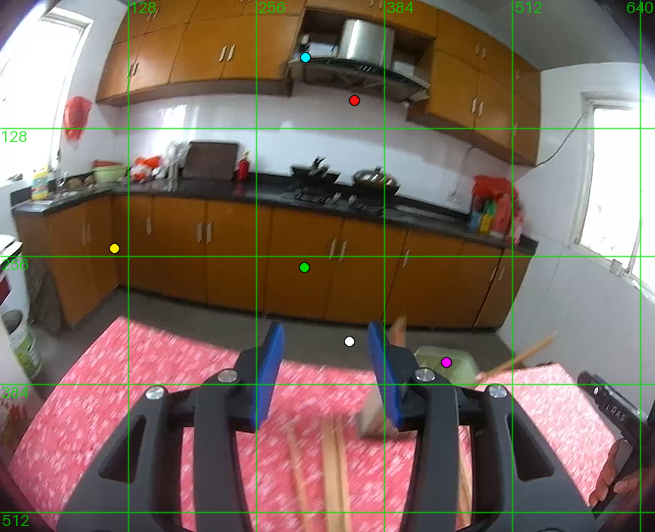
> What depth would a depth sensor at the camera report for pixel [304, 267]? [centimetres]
Estimated at 140.5 cm.
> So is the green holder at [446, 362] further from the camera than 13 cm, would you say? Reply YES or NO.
YES.
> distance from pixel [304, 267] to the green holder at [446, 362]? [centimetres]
Just about 114.6 cm.
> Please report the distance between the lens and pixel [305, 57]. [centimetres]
It's roughly 104.5 cm from the lens.
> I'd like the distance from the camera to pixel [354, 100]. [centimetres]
Around 153.3 cm.
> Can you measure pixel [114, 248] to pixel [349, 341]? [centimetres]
About 171.3 cm apart.
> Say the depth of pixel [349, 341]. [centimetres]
That's 150.1 cm.
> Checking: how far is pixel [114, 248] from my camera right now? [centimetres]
Roughly 125.6 cm.
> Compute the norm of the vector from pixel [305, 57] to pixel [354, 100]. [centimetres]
Just about 58.7 cm.
